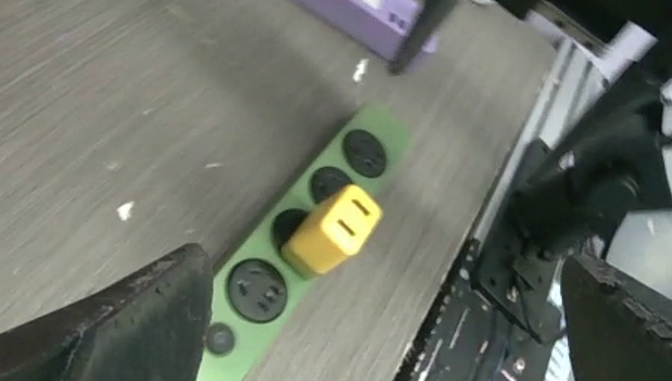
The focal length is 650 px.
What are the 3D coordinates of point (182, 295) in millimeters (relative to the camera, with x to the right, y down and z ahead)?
(-30, 21, 132)

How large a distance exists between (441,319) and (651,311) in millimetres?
367

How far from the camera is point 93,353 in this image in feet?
0.311

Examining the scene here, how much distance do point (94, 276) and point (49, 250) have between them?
25mm

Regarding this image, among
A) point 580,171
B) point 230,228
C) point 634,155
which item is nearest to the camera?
point 230,228

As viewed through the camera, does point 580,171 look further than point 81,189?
Yes

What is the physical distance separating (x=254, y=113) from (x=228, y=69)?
0.036 metres

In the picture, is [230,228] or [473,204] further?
[473,204]

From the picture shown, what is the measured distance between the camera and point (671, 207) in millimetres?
443

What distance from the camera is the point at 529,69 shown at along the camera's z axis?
0.678 meters

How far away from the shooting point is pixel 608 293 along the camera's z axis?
11.2 cm

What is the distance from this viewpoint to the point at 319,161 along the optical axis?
42.0 centimetres

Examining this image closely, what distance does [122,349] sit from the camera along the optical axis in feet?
0.343

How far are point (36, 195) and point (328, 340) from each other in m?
0.183

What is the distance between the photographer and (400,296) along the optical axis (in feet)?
1.462

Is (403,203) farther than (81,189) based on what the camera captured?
Yes

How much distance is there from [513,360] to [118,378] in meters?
0.418

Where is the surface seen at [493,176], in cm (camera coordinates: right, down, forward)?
(14.1, -1.3, 56.2)

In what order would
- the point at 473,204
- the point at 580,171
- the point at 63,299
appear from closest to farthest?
1. the point at 63,299
2. the point at 580,171
3. the point at 473,204

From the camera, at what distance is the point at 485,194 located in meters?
0.544

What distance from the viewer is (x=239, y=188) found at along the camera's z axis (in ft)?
1.350

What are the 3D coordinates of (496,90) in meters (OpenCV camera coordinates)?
(0.160, -0.099, 0.623)

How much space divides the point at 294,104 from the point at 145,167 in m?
0.126
